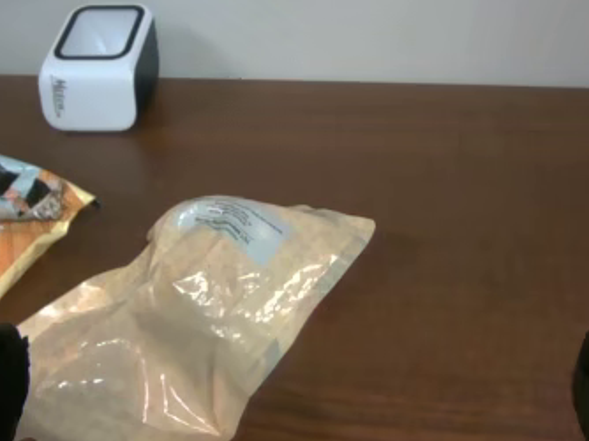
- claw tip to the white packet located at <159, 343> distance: 21.5 centimetres
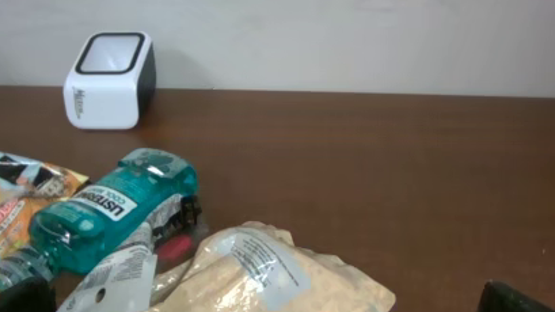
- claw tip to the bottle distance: 26.6 centimetres
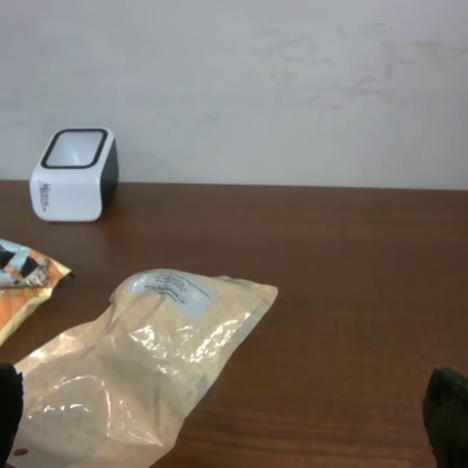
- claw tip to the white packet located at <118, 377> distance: 19.2 centimetres
